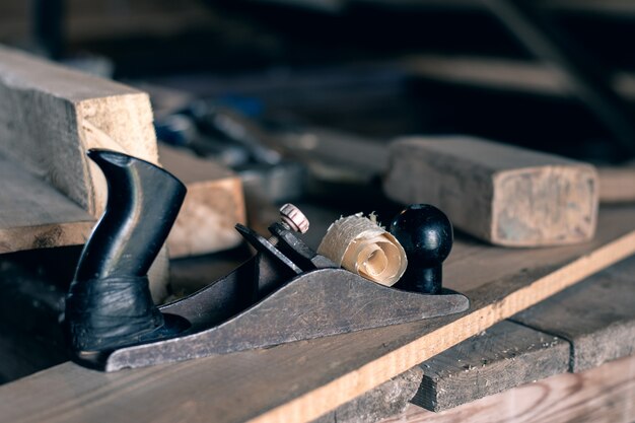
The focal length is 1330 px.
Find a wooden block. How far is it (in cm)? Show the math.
Position in the image: (497, 190)
Endpoints: (390, 165), (596, 214)
Apparent size = sqrt((596 - 390)^2 + (214 - 165)^2) = 212 px
True size: about 15.0 cm
Distance from the camera = focal length * true size / apparent size = 1330 * 15.0 / 212 = 94.1 cm
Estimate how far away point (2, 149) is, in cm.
97.7
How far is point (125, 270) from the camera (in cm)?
73.2
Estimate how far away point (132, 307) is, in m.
0.73
